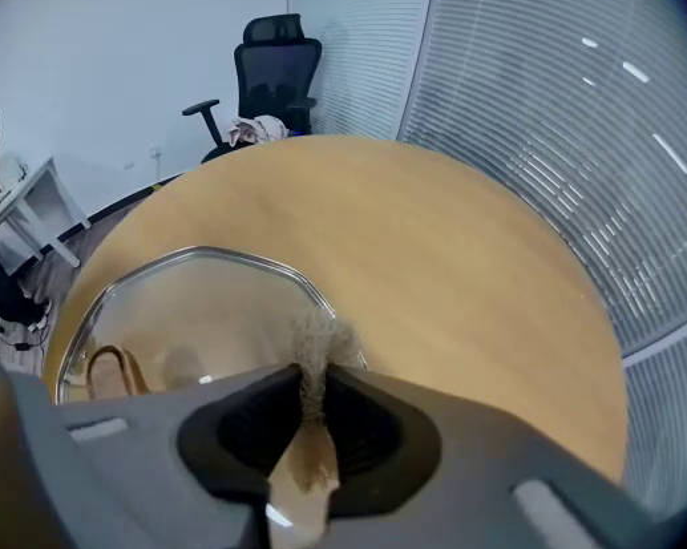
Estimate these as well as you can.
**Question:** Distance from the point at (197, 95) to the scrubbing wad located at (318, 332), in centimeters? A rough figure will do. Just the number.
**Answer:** 200

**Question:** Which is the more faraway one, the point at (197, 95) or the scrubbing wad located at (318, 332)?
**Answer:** point at (197, 95)

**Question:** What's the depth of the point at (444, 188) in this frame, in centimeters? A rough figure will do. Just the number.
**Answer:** 38

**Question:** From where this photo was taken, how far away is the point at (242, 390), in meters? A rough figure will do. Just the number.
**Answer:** 0.07

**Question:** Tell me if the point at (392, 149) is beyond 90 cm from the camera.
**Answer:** nope

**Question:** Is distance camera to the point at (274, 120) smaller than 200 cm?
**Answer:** yep

